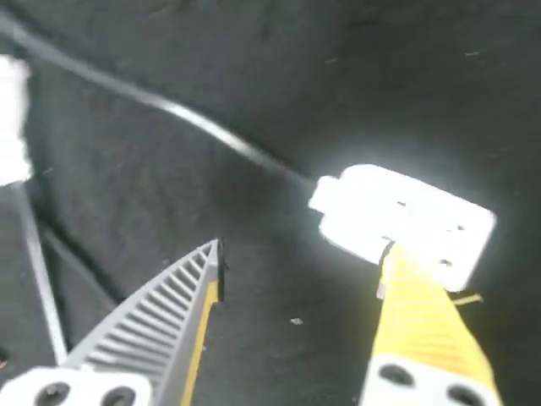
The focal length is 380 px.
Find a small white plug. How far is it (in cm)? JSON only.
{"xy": [15, 168], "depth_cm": 15.0}
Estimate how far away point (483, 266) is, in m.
0.149
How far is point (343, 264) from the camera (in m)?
0.151
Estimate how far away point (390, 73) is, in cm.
14.6
